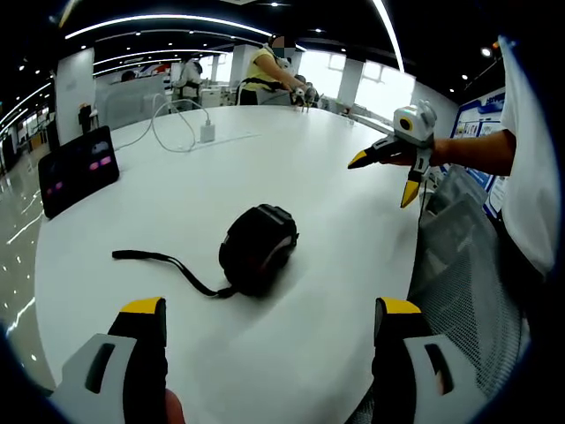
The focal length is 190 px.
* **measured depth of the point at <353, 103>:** 4486mm
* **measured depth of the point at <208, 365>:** 127mm
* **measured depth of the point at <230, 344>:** 148mm
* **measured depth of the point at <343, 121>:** 1483mm
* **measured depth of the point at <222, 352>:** 140mm
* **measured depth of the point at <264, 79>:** 1240mm
